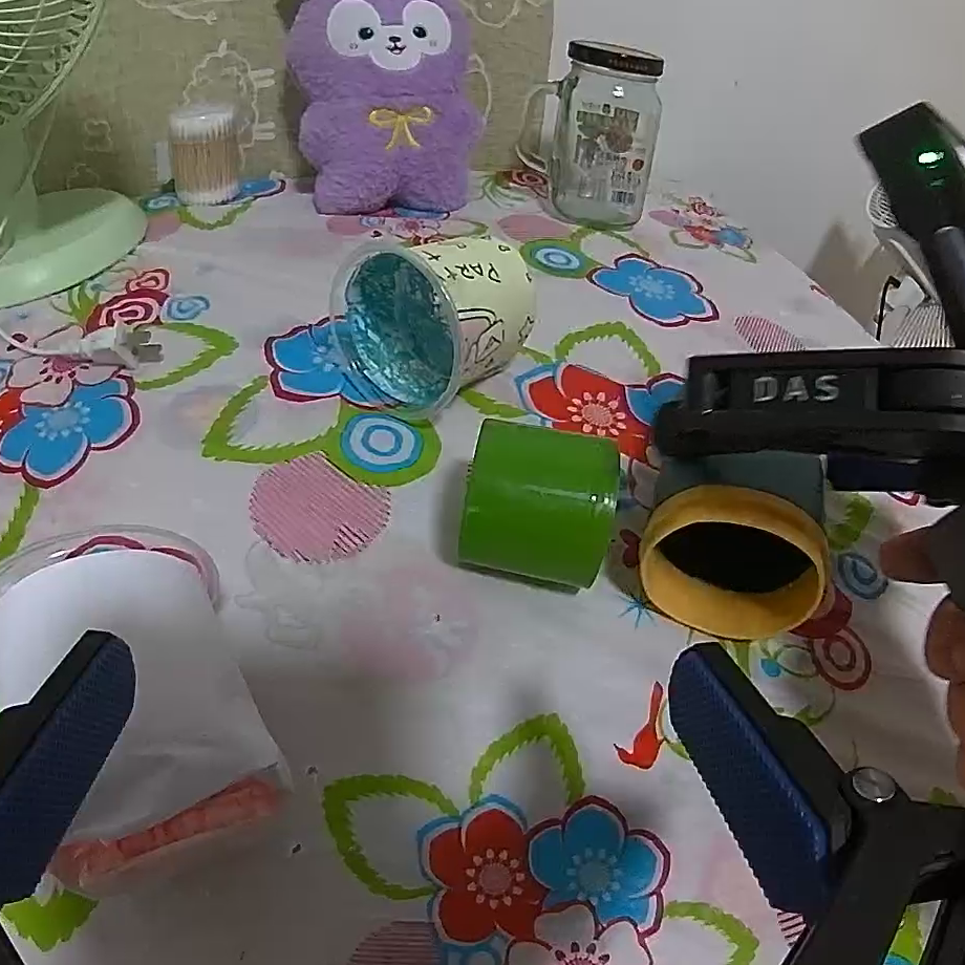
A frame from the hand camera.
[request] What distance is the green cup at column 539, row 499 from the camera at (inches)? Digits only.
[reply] 7.6
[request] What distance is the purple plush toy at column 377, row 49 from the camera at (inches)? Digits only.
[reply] 15.5
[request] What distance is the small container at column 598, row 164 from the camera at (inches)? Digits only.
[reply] 17.0
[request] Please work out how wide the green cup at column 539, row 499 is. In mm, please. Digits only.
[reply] 47
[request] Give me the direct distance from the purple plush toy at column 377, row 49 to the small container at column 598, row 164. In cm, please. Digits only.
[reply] 18.2
